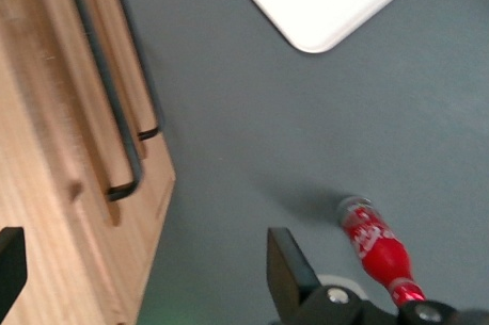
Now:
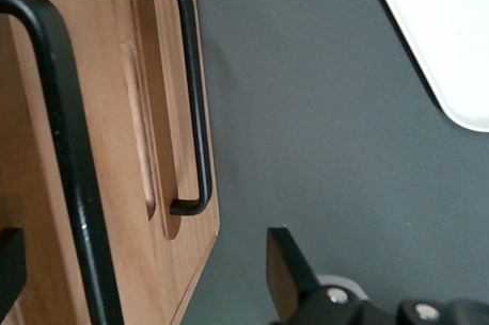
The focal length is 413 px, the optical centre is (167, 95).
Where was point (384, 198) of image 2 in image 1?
[278, 116]
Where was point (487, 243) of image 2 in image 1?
[345, 126]
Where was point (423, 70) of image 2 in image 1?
[275, 23]
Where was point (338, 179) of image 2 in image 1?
[246, 112]
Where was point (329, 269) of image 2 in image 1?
[258, 181]
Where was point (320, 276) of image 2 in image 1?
[255, 189]
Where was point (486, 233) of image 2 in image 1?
[343, 120]
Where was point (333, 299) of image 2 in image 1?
on the gripper
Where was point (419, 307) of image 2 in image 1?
on the gripper
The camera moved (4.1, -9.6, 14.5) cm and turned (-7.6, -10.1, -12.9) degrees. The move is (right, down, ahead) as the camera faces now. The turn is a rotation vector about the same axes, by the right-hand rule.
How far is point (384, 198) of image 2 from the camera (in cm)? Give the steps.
Same point in image 1: (278, 116)
Lens distortion: small
With the camera's turn undone = (278, 116) rotated by (7.6, 10.1, 12.9) degrees = (358, 95)
Disparity in y = 95 − 198 = -103 px
Pixels from centre = 95 − 95 = 0 px
Depth = (focal length × move down − pixels from centre × move ahead) ÷ disparity = (413 × (-9.6) − 0 × 14.5) ÷ (-103) = (-3964.8 − 0) ÷ (-103) = -3964.8 ÷ (-103) = 38.5 cm
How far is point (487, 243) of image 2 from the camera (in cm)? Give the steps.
Same point in image 1: (345, 126)
Lens distortion: small
With the camera's turn undone = (345, 126) rotated by (7.6, 10.1, 12.9) degrees = (430, 123)
Disparity in y = 123 − 243 = -120 px
Pixels from centre = 123 − 95 = 28 px
Depth = (focal length × move down − pixels from centre × move ahead) ÷ disparity = (413 × (-9.6) − 28 × 14.5) ÷ (-120) = (-3964.8 − 406) ÷ (-120) = -4370.8 ÷ (-120) = 36.4 cm
